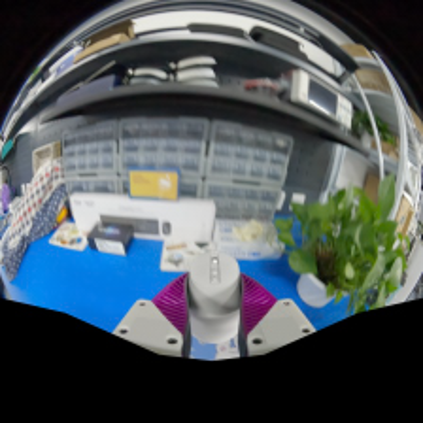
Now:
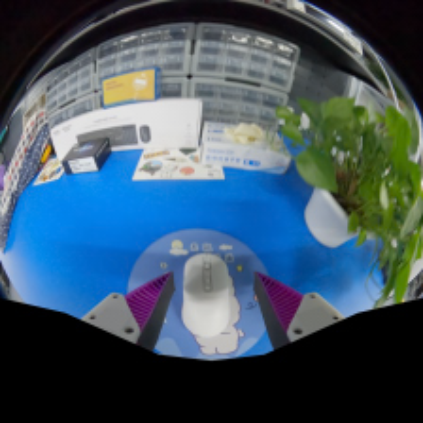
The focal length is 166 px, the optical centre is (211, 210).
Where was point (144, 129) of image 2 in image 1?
[166, 224]
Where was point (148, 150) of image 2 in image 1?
[168, 242]
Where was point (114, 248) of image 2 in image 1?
hidden
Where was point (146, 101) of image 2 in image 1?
[169, 200]
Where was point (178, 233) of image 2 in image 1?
hidden
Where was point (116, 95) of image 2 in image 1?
[142, 190]
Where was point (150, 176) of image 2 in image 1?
[175, 268]
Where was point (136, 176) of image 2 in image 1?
[163, 267]
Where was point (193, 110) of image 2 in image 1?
[208, 212]
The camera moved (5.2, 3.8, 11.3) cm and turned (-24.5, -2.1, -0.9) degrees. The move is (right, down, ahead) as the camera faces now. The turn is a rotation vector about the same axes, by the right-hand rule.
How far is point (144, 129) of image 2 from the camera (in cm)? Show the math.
Same point in image 1: (166, 224)
Lens distortion: too large to triangulate
Depth ≈ 36.4 cm
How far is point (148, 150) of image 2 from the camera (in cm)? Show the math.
Same point in image 1: (168, 242)
Lens distortion: too large to triangulate
Depth ≈ 40.9 cm
